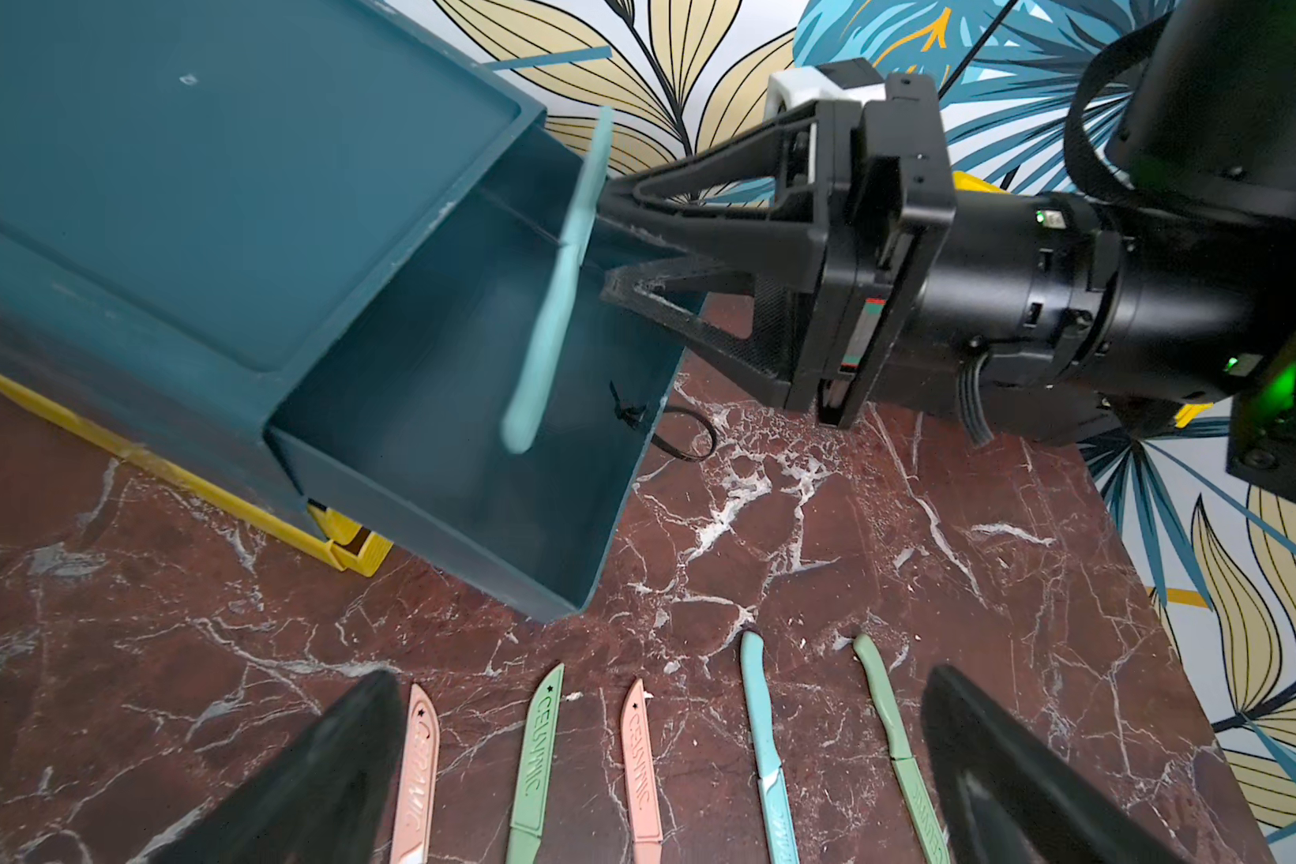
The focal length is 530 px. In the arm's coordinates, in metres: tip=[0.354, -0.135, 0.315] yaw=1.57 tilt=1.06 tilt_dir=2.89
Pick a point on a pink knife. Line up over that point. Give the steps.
Pink knife: at (632, 723)
Where the gripper would land: (467, 714)
Offset right in the picture: about 0.107 m
Offset up in the picture: about -0.005 m
Picture right, in the arm's axes = (cos(yaw), sin(yaw)) = (cos(1.57), sin(1.57)) = (0.001, 1.000)
Picture up, in the arm's axes = (-sin(yaw), cos(yaw)) = (-1.000, 0.001)
Move = offset right * picture right + offset up * picture up = 0.107 * (0.001, 1.000) + (-0.005) * (-1.000, 0.001) = (0.005, 0.107) m
Target = tip + move = (0.354, -0.135) + (0.005, 0.107) = (0.359, -0.028) m
Length of the move = sqrt(0.005^2 + 0.107^2) = 0.107 m
Lined up already (within 0.02 m)? 0.107 >= 0.02, so no
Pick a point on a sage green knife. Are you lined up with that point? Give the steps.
Sage green knife: at (527, 826)
Where the gripper would land: (467, 714)
Offset right in the picture: about 0.042 m
Offset up in the picture: about -0.054 m
Picture right, in the arm's axes = (cos(yaw), sin(yaw)) = (cos(1.57), sin(1.57)) = (0.001, 1.000)
Picture up, in the arm's axes = (-sin(yaw), cos(yaw)) = (-1.000, 0.001)
Move = offset right * picture right + offset up * picture up = 0.042 * (0.001, 1.000) + (-0.054) * (-1.000, 0.001) = (0.054, 0.042) m
Target = tip + move = (0.354, -0.135) + (0.054, 0.042) = (0.408, -0.093) m
Length of the move = sqrt(0.054^2 + 0.042^2) = 0.068 m
Lined up (within 0.02 m)? 0.068 >= 0.02, so no
